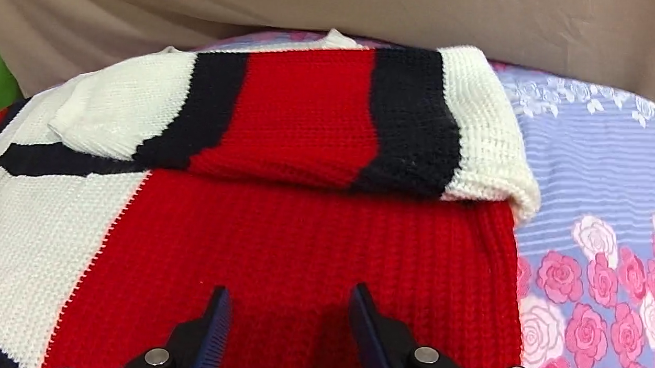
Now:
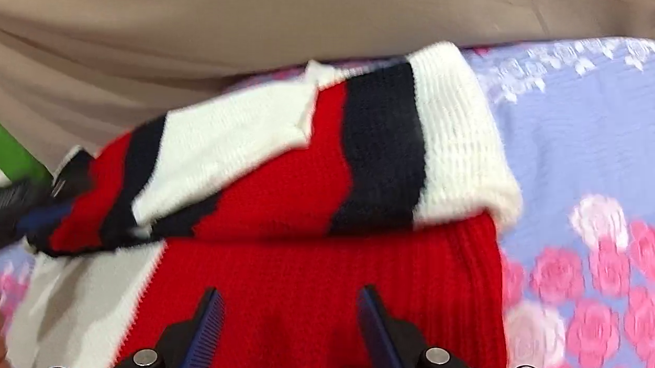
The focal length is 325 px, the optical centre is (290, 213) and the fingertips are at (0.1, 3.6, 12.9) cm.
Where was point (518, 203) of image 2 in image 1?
[537, 203]
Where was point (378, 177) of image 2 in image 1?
[409, 146]
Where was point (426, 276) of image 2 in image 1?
[451, 248]
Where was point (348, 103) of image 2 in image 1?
[378, 75]
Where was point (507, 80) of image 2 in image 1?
[524, 98]
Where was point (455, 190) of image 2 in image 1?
[488, 176]
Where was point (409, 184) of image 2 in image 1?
[441, 159]
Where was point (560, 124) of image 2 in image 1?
[569, 150]
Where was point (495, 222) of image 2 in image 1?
[513, 214]
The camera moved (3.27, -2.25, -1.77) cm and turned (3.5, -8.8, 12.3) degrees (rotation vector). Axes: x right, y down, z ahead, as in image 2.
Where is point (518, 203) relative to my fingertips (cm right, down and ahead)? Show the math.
Same point in image 1: (537, 203)
Lens distortion: too large to triangulate
Depth ≈ 13.4 cm
Right of the camera ≈ 11.4 cm
Down from the camera ≈ -0.5 cm
Offset = (right, down, depth) - fingertips = (11.4, -0.5, 13.4) - (0.1, 3.6, 12.9) = (11.3, -4.1, 0.5) cm
If I closed now, would that point be between the fingertips? no
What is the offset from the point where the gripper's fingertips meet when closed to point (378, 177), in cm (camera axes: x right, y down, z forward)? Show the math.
Same point in image 1: (409, 146)
Lens distortion: small
Corrected for the turn = (409, 146) rotated by (-3.5, 8.8, -12.3) degrees = (451, 132)
Parallax in x = 451 - 378 = 73 px
Pixels from centre = 451 - 290 = 161 px
Depth = (focal length × move right - pixels from centre × move ahead) / parallax = (325 × 3.27 - 161 × (-1.77)) / 73 = (1062.75 - (-284.97)) / 73 = 1347.72 / 73 = 18.5 cm
Right of the camera = (x - centre x) × depth / focal length = (378 - 290) × 18.5 / 325 = 5.0 cm
Down from the camera = (y - centre y) × depth / focal length = (177 - 213) × 18.5 / 325 = -2.0 cm
Offset = (right, down, depth) - fingertips = (5.0, -2.0, 18.5) - (0.1, 3.6, 12.9) = (4.9, -5.6, 5.6) cm
If I closed now, would that point be between the fingertips? no
